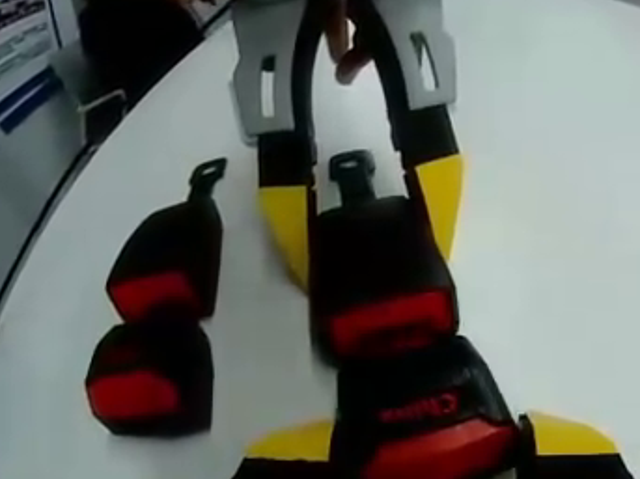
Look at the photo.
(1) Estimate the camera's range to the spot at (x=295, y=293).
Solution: The camera is 17.8 centimeters from the spot at (x=295, y=293).
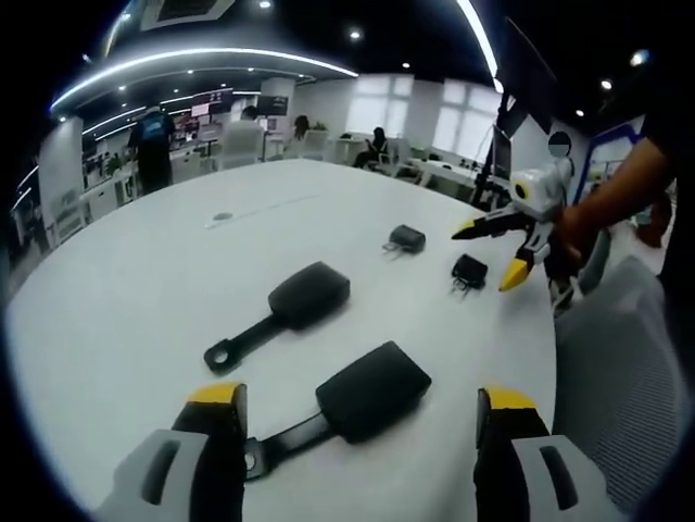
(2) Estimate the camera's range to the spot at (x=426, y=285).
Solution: The camera is 29.3 centimeters from the spot at (x=426, y=285).
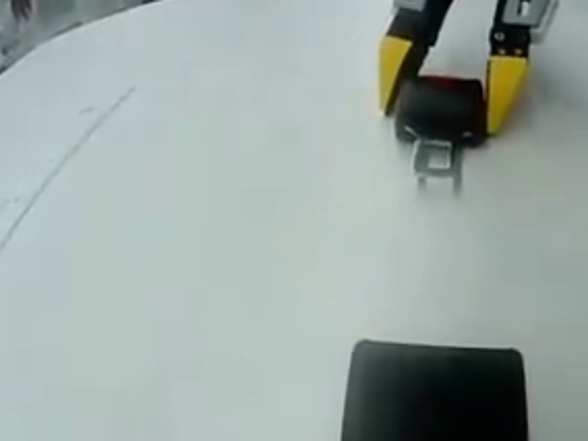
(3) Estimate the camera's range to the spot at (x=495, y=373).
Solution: The camera is 10.0 centimeters from the spot at (x=495, y=373).
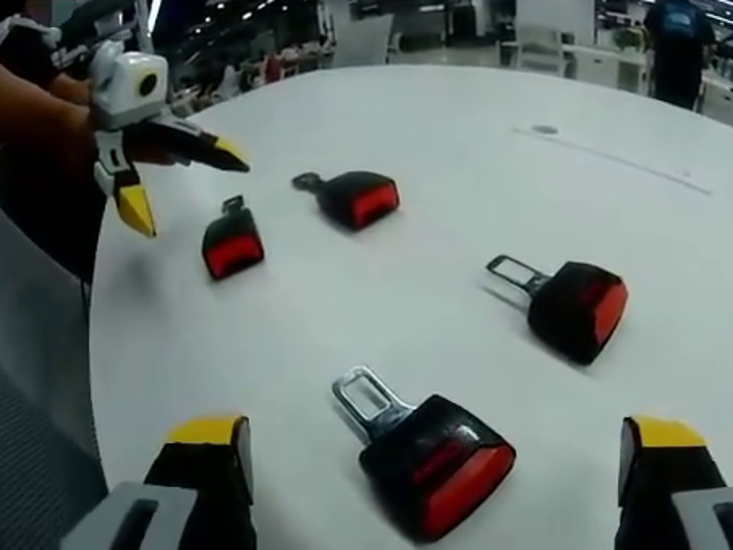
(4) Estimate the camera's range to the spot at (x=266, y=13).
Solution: The camera is 478.6 centimeters from the spot at (x=266, y=13).
